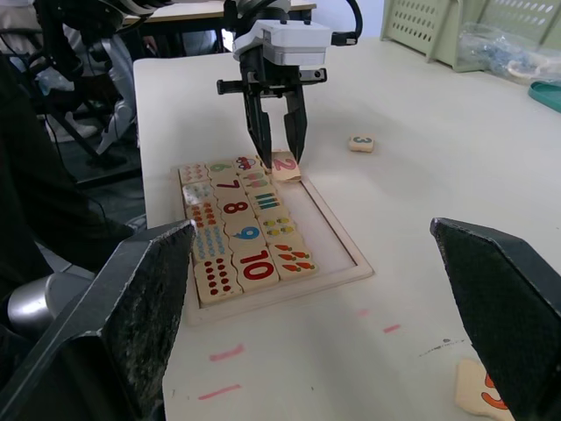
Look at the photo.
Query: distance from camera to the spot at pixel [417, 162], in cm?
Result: 36.0 cm
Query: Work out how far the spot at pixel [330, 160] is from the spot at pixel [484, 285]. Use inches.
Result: 11.8 in
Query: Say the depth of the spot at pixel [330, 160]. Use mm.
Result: 369 mm
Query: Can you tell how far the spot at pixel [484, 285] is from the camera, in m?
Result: 0.076 m
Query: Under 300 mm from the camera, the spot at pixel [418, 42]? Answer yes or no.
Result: no
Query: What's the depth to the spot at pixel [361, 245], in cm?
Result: 26.6 cm
